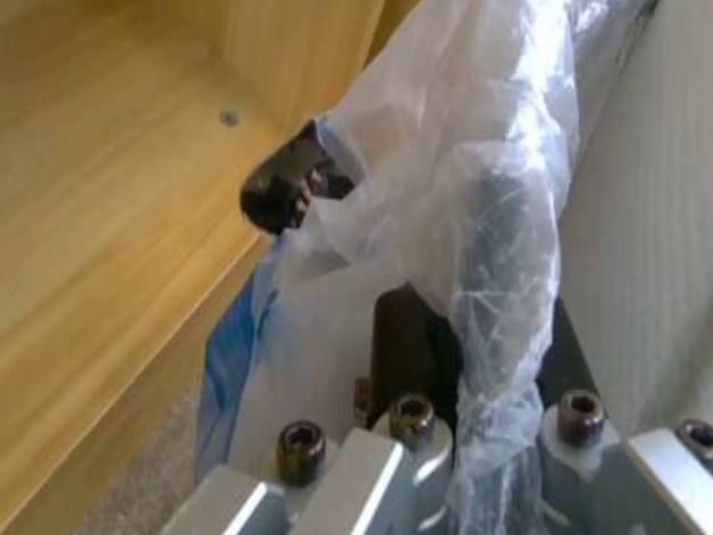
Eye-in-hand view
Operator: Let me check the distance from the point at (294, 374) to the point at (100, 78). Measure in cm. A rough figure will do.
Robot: The 3D distance between the point at (294, 374) and the point at (100, 78) comes to 35 cm.
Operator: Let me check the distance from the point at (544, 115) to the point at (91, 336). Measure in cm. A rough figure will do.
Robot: The 3D distance between the point at (544, 115) and the point at (91, 336) comes to 30 cm.
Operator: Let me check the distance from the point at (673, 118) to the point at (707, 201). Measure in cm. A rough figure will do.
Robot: The 3D distance between the point at (673, 118) and the point at (707, 201) comes to 2 cm.
